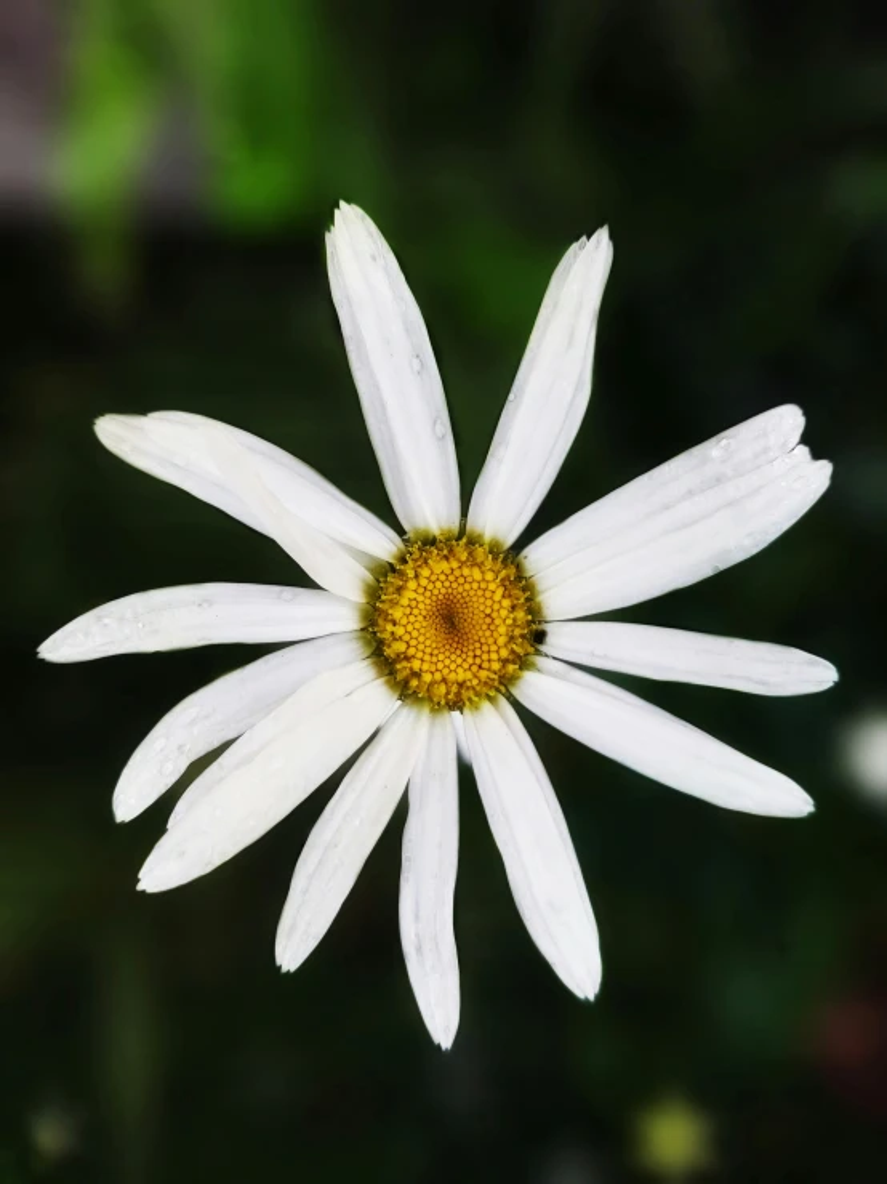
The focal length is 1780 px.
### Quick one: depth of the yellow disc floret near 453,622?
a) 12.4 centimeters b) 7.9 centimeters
a) 12.4 centimeters

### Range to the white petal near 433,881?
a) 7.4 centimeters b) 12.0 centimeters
b) 12.0 centimeters

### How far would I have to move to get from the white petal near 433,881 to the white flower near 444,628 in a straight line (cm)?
1.7 centimeters

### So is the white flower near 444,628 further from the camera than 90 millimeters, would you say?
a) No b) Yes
b) Yes

